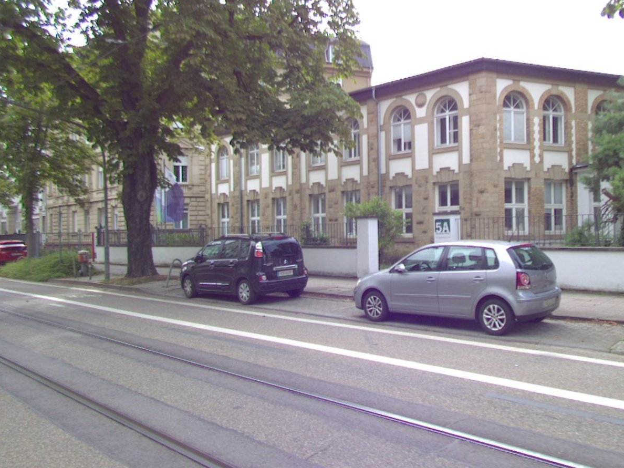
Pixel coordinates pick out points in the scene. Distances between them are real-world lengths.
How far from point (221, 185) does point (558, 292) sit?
90.9 feet

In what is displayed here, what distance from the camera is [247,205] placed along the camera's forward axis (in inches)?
1251

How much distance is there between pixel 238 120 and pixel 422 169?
977cm

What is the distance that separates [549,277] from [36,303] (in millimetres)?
11977

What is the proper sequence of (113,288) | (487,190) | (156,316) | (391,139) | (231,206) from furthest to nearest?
(231,206) → (391,139) → (487,190) → (113,288) → (156,316)

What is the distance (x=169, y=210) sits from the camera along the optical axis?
93.3ft

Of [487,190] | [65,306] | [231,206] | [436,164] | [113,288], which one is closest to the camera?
[65,306]

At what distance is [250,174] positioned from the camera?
31735mm

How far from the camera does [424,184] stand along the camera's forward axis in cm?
2199

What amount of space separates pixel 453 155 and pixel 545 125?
14.1 feet

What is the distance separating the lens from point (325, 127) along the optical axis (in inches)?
627

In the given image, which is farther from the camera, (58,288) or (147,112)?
(58,288)

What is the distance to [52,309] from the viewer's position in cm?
1235

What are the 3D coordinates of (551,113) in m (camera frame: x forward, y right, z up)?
(20.89, 10.04, 4.94)

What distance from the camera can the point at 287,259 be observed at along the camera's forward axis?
12.8 metres

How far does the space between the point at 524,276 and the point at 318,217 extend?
1986cm

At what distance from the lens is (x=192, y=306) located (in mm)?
12585

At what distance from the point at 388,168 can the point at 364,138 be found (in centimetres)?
207

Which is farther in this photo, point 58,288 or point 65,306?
point 58,288

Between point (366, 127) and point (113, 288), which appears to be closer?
point (113, 288)

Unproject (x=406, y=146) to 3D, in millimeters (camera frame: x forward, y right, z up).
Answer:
(23282, 4289, 3863)

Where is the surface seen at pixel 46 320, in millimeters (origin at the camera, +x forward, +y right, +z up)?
(10682, -4975, -1589)

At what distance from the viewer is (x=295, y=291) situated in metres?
13.6
